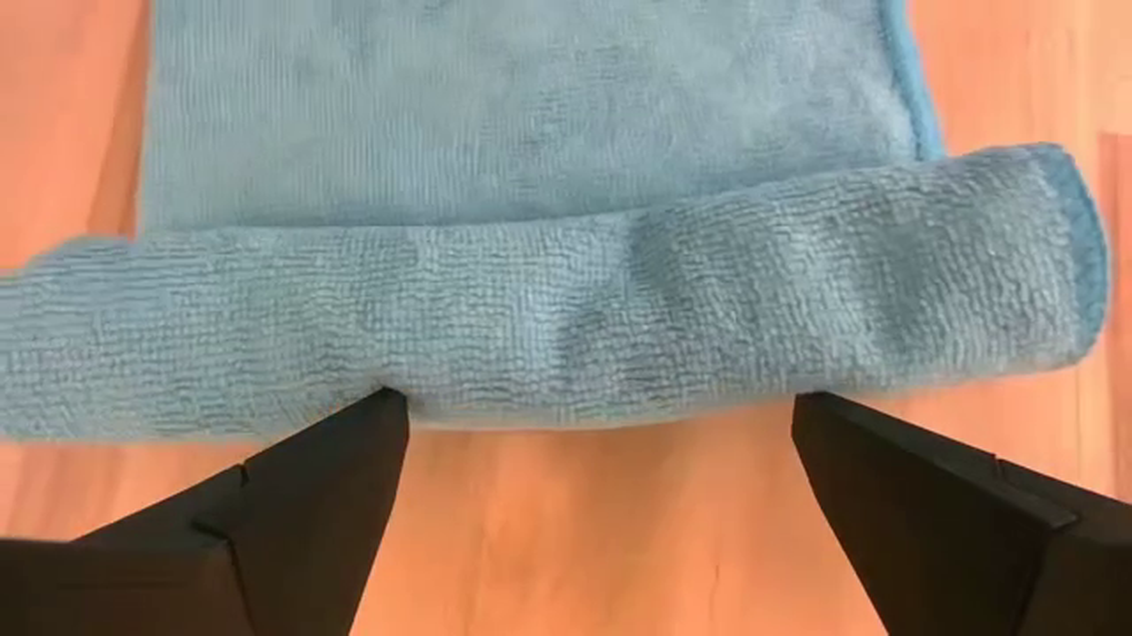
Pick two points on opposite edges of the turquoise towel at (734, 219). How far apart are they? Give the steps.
True span ~ 20.6 cm
Edge pixels: (144, 219), (1095, 219)
Apparent span = 1095 - 144 = 951 px
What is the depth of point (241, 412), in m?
0.109
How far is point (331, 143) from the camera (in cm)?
14.5
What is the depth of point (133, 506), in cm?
13.3
